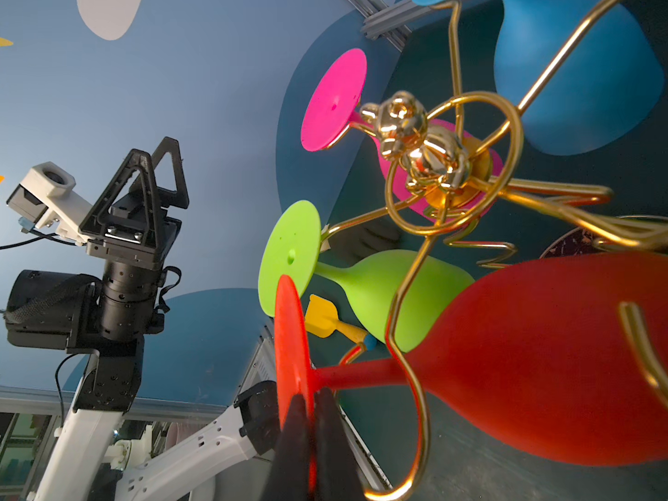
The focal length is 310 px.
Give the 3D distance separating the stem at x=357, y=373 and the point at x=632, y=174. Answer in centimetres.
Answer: 38.3
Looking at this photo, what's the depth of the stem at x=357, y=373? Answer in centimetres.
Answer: 11.9
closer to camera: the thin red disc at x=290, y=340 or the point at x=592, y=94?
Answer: thin red disc at x=290, y=340
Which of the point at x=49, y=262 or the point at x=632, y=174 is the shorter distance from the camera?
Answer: point at x=632, y=174
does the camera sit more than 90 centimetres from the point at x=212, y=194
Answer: No
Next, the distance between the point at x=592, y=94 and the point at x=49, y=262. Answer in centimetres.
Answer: 81.1
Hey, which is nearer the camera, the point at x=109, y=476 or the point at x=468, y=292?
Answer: point at x=468, y=292
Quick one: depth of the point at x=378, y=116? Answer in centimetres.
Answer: 12.9
